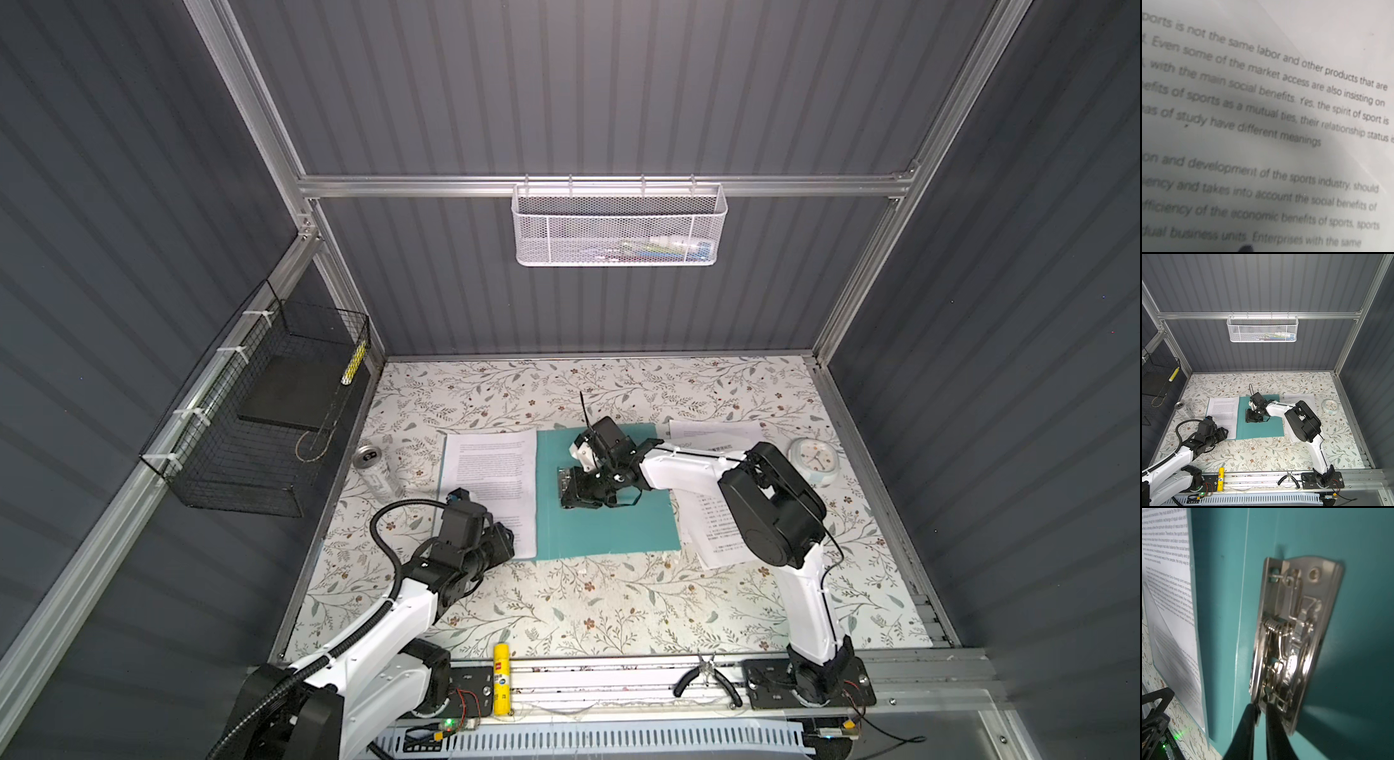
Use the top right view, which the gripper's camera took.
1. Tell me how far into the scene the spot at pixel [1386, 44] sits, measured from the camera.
approx. 12.9 centimetres
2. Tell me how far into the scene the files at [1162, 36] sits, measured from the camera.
approx. 10.9 centimetres
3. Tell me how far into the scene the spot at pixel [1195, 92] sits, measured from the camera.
approx. 11.2 centimetres
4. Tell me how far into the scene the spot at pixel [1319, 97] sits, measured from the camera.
approx. 12.3 centimetres
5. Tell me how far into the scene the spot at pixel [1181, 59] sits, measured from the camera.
approx. 11.0 centimetres
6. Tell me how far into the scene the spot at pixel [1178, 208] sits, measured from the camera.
approx. 11.3 centimetres
